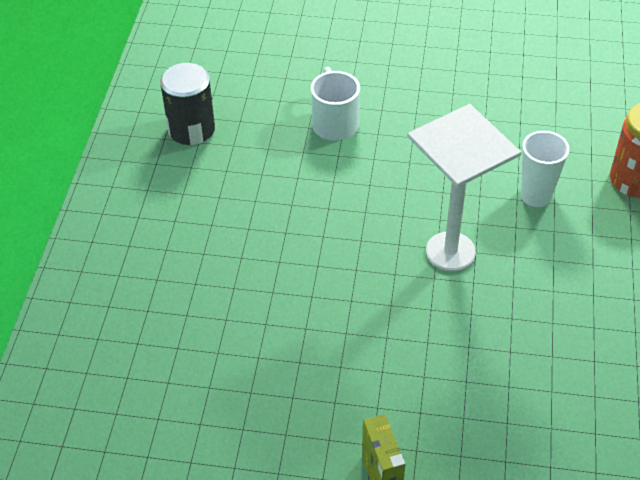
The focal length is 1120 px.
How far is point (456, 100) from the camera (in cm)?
179.0
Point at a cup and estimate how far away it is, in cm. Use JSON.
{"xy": [542, 166], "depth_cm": 156.3}
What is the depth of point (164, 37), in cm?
190.0
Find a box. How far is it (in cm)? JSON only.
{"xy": [381, 450], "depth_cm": 128.4}
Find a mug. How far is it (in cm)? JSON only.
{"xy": [335, 115], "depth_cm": 169.4}
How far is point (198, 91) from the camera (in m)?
1.654
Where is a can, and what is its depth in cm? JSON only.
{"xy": [188, 103], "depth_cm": 166.0}
